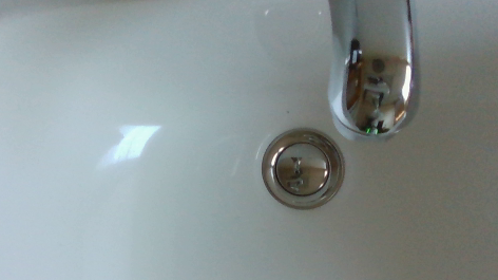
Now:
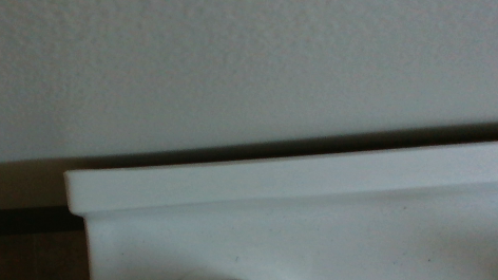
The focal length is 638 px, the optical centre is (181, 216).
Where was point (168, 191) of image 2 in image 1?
out of view
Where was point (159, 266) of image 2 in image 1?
out of view
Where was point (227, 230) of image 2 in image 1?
out of view
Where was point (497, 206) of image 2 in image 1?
out of view
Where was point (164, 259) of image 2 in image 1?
out of view
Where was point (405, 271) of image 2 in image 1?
out of view
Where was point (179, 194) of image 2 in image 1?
out of view
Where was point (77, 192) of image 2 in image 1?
out of view
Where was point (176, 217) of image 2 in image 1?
out of view
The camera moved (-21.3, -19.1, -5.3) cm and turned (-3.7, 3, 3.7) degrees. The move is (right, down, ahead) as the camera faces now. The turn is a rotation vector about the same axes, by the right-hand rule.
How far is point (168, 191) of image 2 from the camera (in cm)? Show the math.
Match in image 1: out of view, so can't triangulate
Depth ≈ 29.3 cm
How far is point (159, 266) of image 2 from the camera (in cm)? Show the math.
Match in image 1: out of view, so can't triangulate
Depth ≈ 34.3 cm
